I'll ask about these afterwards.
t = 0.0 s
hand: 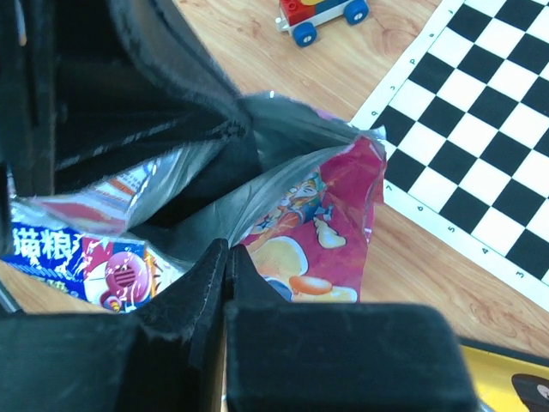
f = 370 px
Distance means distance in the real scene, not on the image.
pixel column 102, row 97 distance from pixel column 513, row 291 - 41.5 cm.
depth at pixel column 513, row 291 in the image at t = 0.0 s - 38.0 cm.
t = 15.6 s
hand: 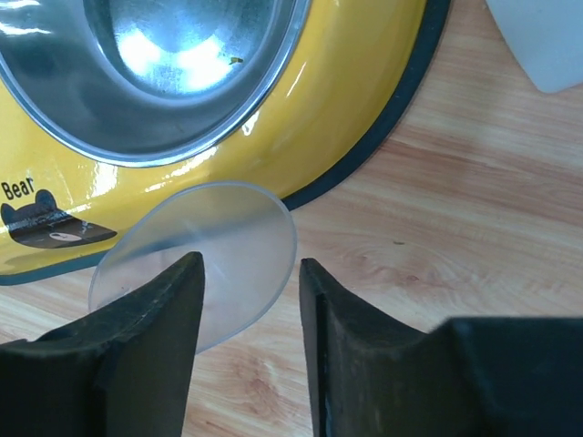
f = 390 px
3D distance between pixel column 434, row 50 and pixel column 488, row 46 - 1.8 cm.
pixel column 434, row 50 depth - 14.7 cm.
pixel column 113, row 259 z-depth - 14.8 cm.
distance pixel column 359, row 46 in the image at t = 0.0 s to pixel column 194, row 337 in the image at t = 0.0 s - 45.3 cm.
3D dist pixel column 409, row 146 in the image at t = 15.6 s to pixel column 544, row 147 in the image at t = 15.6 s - 4.7 cm.
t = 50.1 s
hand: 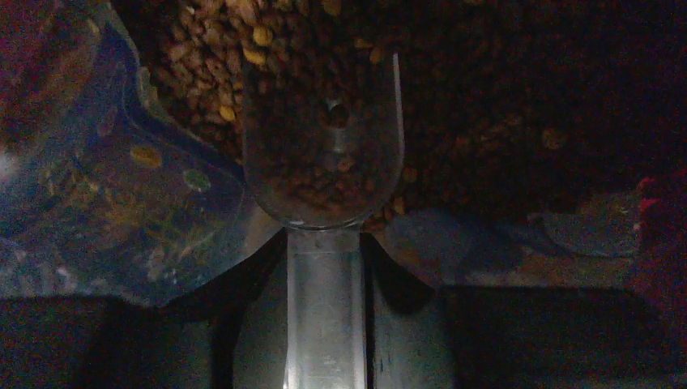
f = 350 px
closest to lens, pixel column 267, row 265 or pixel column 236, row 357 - Pixel column 236, row 357.
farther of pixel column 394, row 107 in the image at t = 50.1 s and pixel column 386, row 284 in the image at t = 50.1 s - Pixel column 394, row 107 in the image at t = 50.1 s.
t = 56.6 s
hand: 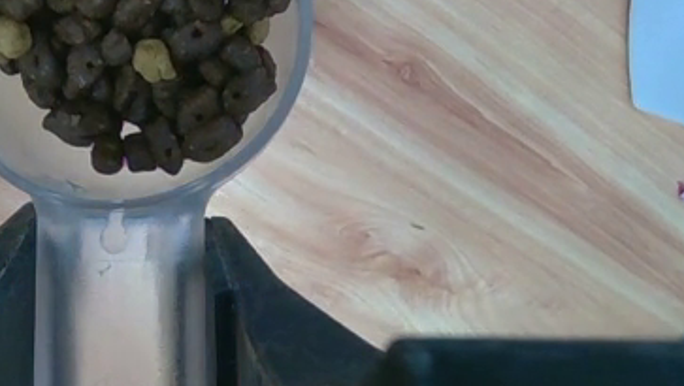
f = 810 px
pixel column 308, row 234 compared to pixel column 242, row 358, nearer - Pixel column 242, row 358.
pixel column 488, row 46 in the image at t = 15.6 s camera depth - 14.3 cm.
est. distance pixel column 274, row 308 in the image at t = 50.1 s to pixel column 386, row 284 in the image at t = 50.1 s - 3.4 cm.
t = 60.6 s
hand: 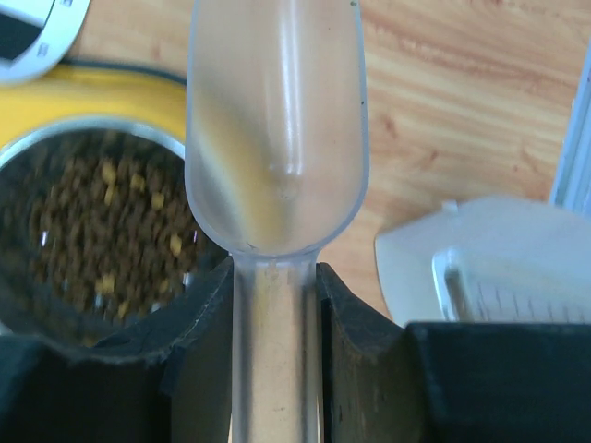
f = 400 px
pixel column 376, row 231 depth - 28.1 cm.
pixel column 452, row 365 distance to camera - 3.2 cm.
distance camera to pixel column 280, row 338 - 11.7 cm.
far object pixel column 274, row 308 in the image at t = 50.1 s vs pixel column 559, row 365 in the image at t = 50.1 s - Pixel column 274, row 308 in the image at t = 50.1 s.
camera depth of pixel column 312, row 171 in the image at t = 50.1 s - 12.3 cm.
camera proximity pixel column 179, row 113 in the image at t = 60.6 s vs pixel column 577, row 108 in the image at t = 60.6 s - Pixel column 179, row 113 in the image at t = 60.6 s.
